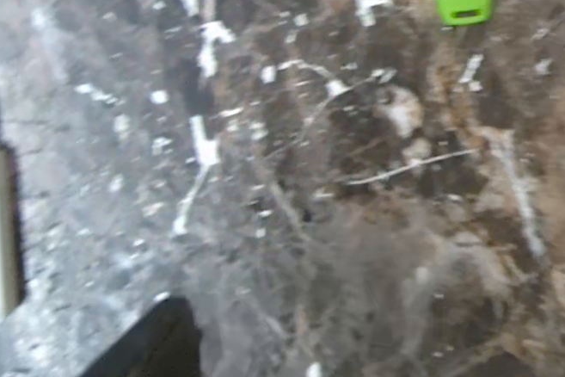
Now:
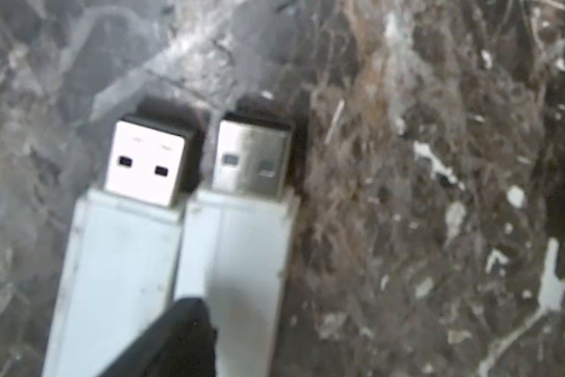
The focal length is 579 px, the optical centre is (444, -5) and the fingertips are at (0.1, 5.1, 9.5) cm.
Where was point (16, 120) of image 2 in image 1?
out of view
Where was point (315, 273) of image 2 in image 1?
[30, 202]
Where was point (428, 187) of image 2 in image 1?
[96, 111]
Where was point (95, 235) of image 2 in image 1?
out of view
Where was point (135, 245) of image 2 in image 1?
out of view
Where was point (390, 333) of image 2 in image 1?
[102, 226]
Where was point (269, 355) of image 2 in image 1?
[4, 267]
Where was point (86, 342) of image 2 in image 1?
out of view
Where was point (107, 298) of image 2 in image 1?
out of view
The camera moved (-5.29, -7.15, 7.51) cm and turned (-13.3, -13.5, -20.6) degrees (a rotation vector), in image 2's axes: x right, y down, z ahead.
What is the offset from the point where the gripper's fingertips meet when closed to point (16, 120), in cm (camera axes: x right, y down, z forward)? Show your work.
Same point in image 1: out of view, so can't triangulate
Depth by eye ≈ 10.1 cm
Right of the camera ≈ -7.5 cm
Down from the camera ≈ 2.0 cm
From the fingertips = (right, down, depth) - fingertips = (-7.5, 2.0, 10.1) - (0.1, 5.1, 9.5) = (-7.6, -3.1, 0.6) cm
Between the fingers? no
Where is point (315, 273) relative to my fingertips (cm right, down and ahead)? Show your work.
Same point in image 1: (30, 202)
Lens distortion: small
Without the rotation = (30, 202) rotated by (13.3, 13.5, 20.6) degrees = (199, -65)
Parallax in y = -65 - 273 = -338 px
Pixels from centre = -65 - (-5) = -60 px
Depth = (focal length × move down - pixels from centre × move ahead) / parallax = (579 × (-7.15) - (-60) × 7.51) / (-338) = (-4139.85 - (-450.6)) / (-338) = -3689.25 / (-338) = 10.9 cm
Right of the camera ≈ -2.5 cm
Down from the camera ≈ 4.9 cm
From the fingertips = (right, down, depth) - fingertips = (-2.5, 4.9, 10.9) - (0.1, 5.1, 9.5) = (-2.6, -0.2, 1.4) cm
Between the fingers? maybe
